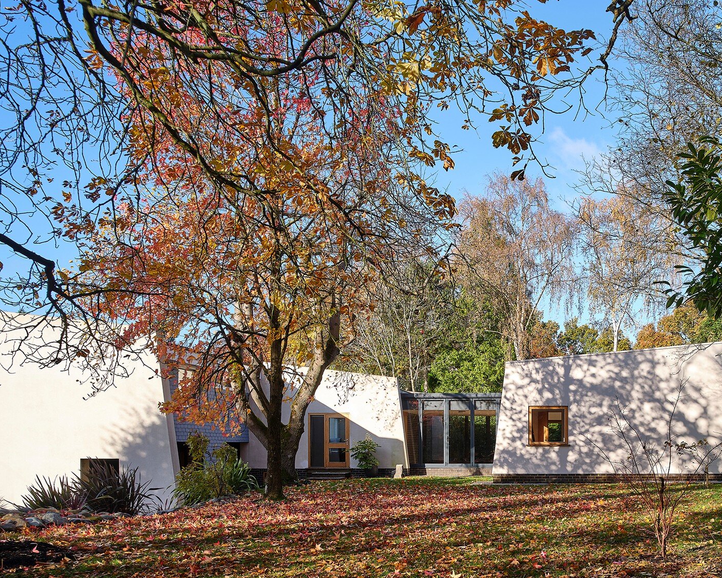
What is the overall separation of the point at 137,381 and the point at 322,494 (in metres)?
4.67

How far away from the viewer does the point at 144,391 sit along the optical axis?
14.2 meters

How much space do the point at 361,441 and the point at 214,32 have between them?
63.5 ft

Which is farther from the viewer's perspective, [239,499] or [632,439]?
[632,439]

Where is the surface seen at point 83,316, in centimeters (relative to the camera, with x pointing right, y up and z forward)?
(-225, -22, 532)

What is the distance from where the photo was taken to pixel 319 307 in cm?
638

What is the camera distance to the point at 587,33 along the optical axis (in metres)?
3.76

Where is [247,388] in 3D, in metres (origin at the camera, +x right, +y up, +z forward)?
(-2.38, -2.08, 13.78)

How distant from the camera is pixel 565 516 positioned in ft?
31.8

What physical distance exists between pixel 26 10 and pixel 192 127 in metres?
1.44

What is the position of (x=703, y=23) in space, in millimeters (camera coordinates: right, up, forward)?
(5439, 4219, 10455)

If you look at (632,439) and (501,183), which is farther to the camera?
(501,183)

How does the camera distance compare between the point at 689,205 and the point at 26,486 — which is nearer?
the point at 689,205

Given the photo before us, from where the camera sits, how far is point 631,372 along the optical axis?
1661 cm

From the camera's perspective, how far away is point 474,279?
18028 mm

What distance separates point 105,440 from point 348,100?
11.6m

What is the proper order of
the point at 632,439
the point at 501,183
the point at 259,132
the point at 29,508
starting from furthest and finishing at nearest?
the point at 501,183 > the point at 632,439 > the point at 29,508 > the point at 259,132

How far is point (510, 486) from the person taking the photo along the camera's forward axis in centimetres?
1599

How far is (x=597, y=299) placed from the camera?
26.4 metres

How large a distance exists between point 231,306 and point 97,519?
15.0 feet

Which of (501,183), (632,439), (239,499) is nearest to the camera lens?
(239,499)

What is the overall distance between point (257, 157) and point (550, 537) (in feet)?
18.5

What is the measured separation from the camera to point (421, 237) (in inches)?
270
